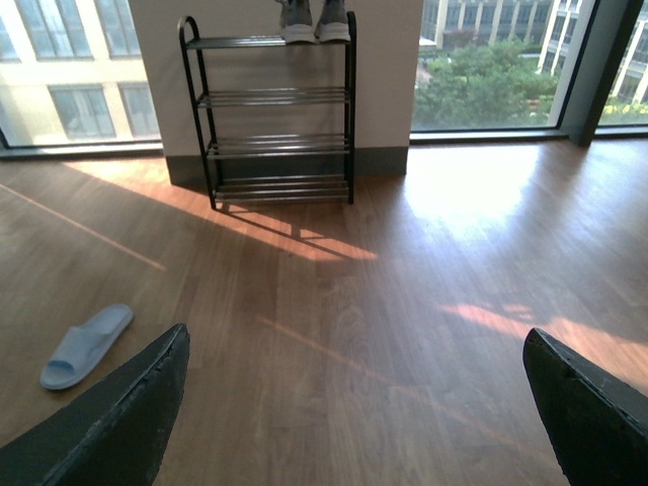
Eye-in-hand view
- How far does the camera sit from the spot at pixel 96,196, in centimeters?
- 132.5 centimeters.
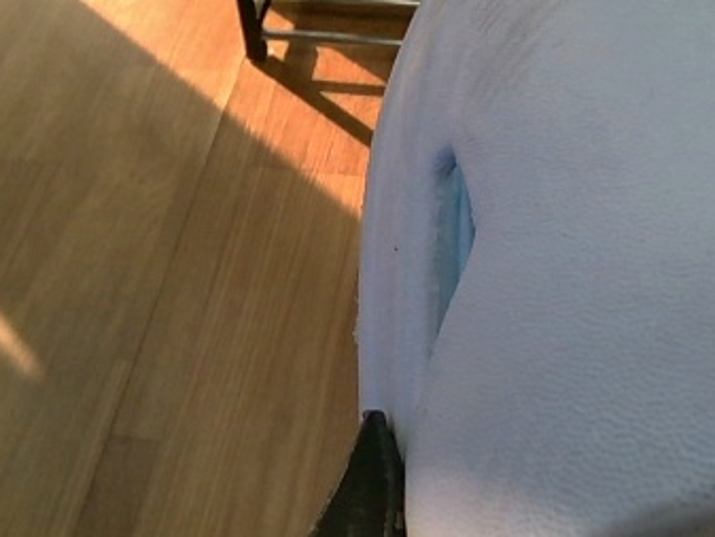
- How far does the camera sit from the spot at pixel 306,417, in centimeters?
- 58.1 centimeters.
